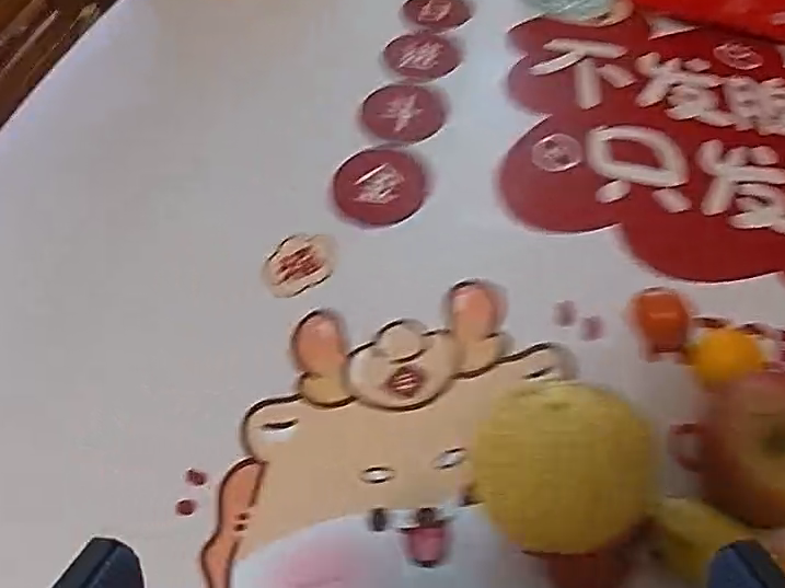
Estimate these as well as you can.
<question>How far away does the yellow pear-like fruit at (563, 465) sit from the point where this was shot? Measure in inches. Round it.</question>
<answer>around 8 inches</answer>
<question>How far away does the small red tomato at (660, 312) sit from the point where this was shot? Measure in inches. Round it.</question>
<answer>around 11 inches</answer>
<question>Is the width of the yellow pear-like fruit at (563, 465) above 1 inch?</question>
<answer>yes</answer>
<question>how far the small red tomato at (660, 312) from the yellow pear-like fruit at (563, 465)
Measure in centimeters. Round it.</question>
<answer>around 12 centimeters</answer>
